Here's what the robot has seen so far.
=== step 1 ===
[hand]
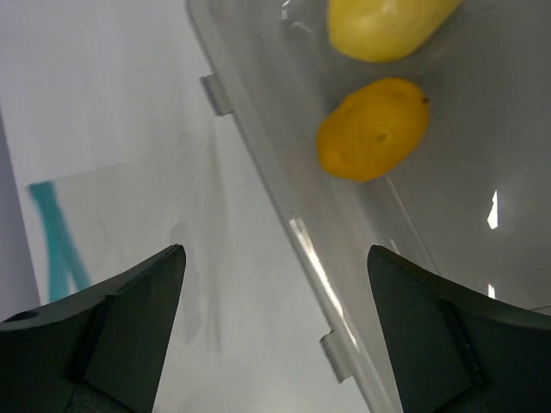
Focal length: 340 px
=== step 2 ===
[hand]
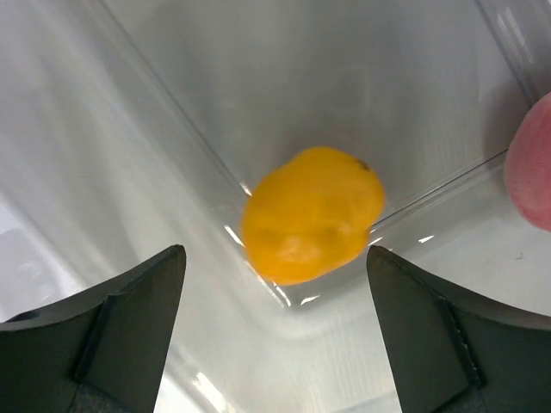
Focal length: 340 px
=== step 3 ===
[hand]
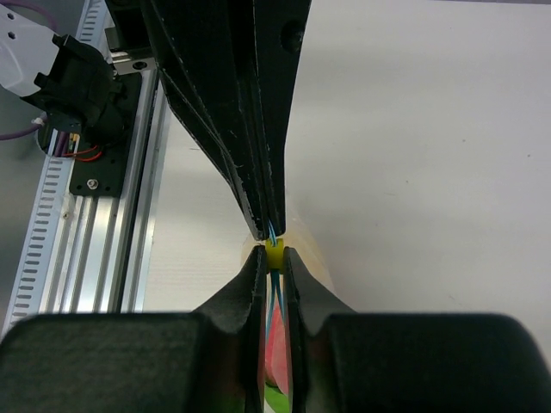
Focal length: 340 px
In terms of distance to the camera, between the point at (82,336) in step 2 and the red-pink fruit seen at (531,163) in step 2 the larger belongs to the red-pink fruit seen at (531,163) in step 2.
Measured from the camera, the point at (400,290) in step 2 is 11 cm away.
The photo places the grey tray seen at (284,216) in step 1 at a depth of 24 cm.
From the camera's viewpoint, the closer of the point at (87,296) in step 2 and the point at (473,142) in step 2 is the point at (87,296) in step 2.
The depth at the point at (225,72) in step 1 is 25 cm.
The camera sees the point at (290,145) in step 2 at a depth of 23 cm.
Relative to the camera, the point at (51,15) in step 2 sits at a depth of 23 cm.
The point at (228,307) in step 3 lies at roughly 8 cm from the camera.
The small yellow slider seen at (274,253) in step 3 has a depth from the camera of 14 cm.
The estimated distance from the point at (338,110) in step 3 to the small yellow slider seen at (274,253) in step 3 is 40 cm.
